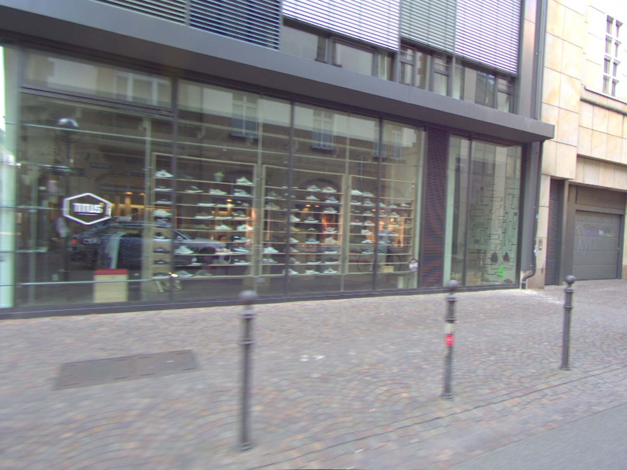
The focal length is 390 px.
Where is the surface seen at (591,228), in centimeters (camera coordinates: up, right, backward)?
(22, 986, -1339)

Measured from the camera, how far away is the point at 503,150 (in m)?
10.4

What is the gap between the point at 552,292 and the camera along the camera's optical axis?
950 centimetres

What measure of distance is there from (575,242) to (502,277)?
4.66 m

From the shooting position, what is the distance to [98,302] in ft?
19.5

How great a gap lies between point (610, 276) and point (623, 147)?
431 centimetres

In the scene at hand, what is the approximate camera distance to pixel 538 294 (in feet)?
29.8

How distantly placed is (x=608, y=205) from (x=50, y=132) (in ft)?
55.9

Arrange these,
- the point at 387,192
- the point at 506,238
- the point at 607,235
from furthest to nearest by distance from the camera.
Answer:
the point at 607,235 → the point at 506,238 → the point at 387,192

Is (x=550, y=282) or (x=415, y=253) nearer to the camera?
(x=415, y=253)

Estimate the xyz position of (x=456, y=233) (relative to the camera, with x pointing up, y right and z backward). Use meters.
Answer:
(0.05, 4.61, -12.28)

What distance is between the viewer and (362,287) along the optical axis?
8123mm

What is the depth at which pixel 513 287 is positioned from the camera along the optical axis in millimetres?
9937

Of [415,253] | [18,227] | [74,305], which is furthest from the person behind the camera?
[415,253]

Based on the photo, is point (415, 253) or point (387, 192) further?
point (387, 192)

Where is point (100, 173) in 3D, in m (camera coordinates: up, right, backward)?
(2.78, -10.02, -18.48)

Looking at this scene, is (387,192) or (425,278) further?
(387,192)

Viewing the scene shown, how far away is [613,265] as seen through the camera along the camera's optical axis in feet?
46.4

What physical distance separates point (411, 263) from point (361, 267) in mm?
1599

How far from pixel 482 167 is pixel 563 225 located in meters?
3.67

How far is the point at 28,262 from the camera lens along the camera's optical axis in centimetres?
667

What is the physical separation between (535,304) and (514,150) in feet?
15.1

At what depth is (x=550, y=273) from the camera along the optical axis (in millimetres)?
11632
